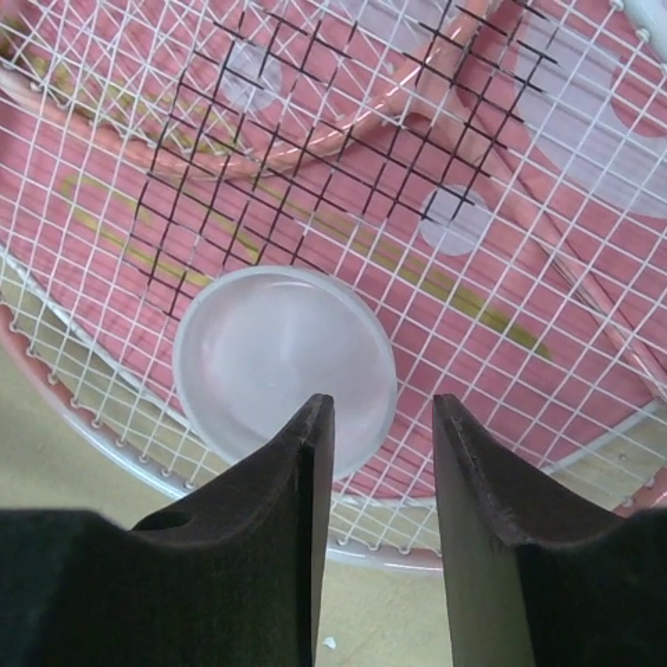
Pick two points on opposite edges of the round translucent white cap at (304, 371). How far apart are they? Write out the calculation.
Physical size ≈ 6.6 cm
Endpoints: (172, 351), (396, 385)
Size in pixels = √((396 − 172)² + (385 − 351)²) = 227 px
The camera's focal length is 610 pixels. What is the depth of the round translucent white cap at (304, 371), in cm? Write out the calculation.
Depth = focal length × physical size / size in pixels = 610 × 6.6 / 227 = 17.7 cm
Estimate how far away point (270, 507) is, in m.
0.08
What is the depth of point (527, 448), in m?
0.19
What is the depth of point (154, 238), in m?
0.18
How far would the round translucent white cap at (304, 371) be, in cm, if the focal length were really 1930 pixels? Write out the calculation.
Depth = focal length × physical size / size in pixels = 1930 × 6.6 / 227 = 56.1 cm
